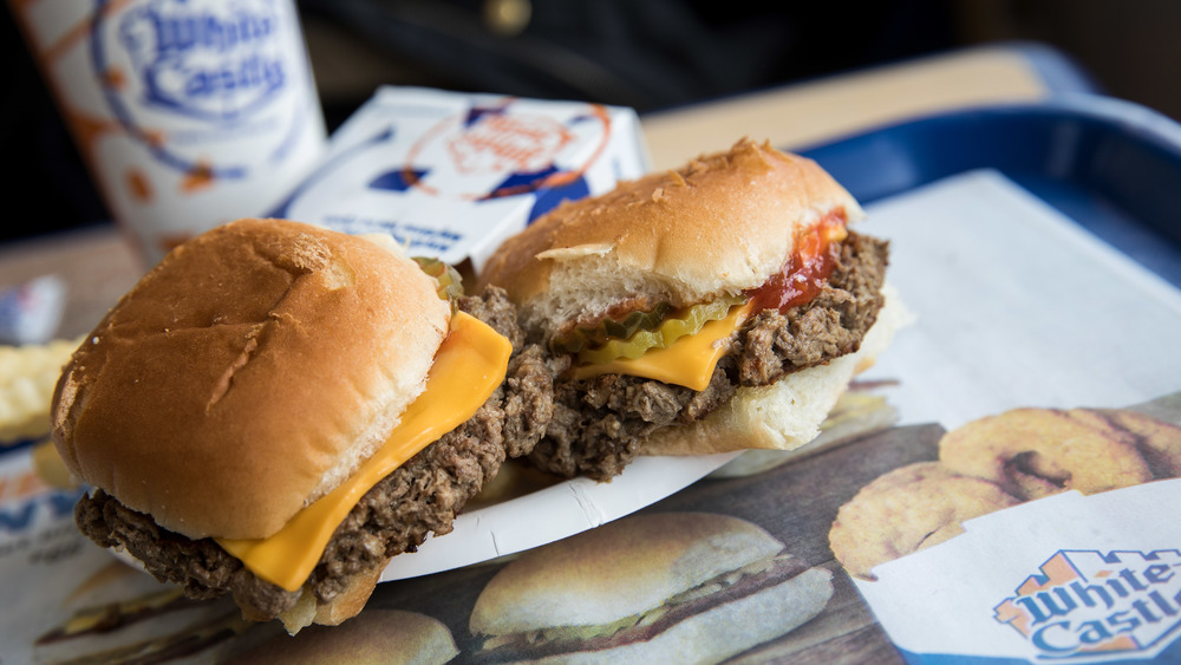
From the camera, how far is the green pickle slice at 654,333? Give it in centimeters.
16.8 cm

depth of the bottom bun at 783,401
Give it in centimeters.
16.9 cm

What's the depth to the beef patty at 376,512? Give it in centimeters.
15.0 cm

Estimate the true distance between the beef patty at 376,512 and the green pickle slice at 654,333. Give it in centimeters.
5.4 cm

